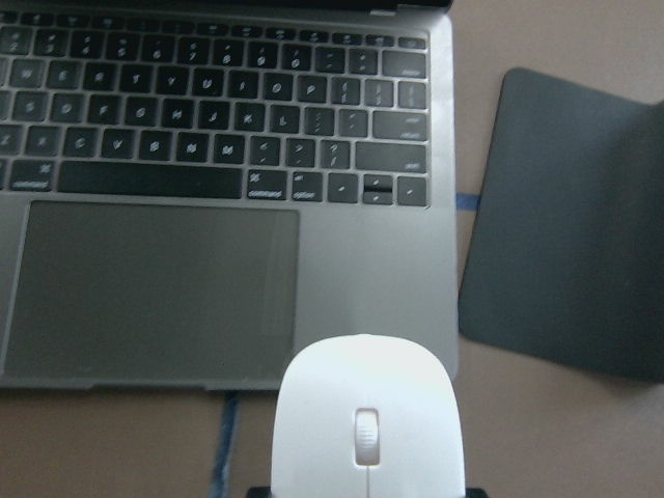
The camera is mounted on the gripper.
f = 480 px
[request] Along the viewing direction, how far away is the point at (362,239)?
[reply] 25.8 centimeters.
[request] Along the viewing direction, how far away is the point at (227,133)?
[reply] 26.2 centimeters.
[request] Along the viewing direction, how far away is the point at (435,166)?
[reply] 27.3 centimeters.
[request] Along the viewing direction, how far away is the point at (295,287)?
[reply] 24.9 centimeters.
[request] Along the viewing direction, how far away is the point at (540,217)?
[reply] 28.4 centimeters.
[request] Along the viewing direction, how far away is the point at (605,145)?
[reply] 29.8 centimeters.
